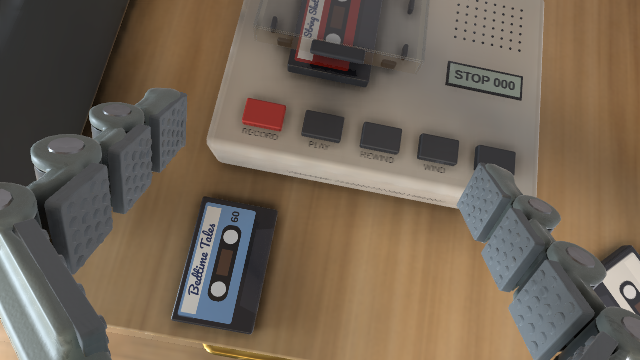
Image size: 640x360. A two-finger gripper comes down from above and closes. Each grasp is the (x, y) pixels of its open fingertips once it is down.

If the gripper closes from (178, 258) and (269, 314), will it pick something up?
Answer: Yes

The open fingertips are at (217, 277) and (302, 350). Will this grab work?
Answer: No

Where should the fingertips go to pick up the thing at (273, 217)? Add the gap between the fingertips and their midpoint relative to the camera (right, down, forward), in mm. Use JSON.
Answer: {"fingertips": [[176, 253], [279, 272]], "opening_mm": 86, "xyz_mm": [-76, 68, 304]}

